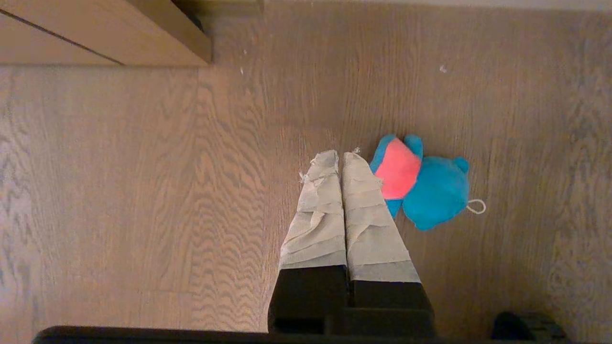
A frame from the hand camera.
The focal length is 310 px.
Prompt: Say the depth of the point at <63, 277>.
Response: 590 mm.

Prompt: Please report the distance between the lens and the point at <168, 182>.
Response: 564 mm.

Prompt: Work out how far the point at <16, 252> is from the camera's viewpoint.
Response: 589 mm.

